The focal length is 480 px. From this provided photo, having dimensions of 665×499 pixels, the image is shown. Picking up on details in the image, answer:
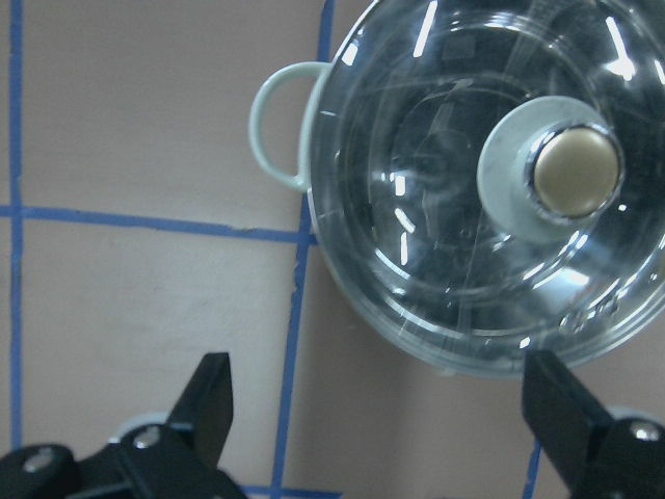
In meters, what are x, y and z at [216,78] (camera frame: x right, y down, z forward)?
(-0.089, -0.126, 0.356)

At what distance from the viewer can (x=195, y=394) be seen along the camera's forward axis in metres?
0.119

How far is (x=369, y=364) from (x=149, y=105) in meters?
0.259

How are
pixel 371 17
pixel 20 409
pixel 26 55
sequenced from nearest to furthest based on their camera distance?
1. pixel 371 17
2. pixel 26 55
3. pixel 20 409

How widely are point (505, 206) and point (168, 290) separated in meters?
0.257

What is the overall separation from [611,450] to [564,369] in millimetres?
33

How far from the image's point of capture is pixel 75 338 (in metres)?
0.369

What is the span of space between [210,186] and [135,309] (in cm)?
11.1

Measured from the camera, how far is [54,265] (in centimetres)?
36.3

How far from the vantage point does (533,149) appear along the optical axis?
0.210m

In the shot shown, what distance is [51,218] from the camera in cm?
36.0

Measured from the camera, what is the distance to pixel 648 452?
94mm

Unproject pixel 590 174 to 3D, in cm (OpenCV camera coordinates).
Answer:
(10.9, -3.2, 20.6)

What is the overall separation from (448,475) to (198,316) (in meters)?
0.237

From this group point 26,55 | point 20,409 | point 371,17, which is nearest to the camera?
point 371,17

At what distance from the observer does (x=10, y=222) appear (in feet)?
1.179

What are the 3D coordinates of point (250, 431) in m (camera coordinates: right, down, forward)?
(-0.068, 0.146, 0.382)

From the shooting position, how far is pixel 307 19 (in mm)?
357

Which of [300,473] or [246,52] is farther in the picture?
[300,473]

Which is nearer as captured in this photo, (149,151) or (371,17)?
(371,17)

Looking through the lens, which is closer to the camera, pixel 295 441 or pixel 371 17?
pixel 371 17

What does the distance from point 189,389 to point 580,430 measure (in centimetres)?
9.4

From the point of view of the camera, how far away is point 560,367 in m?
0.129
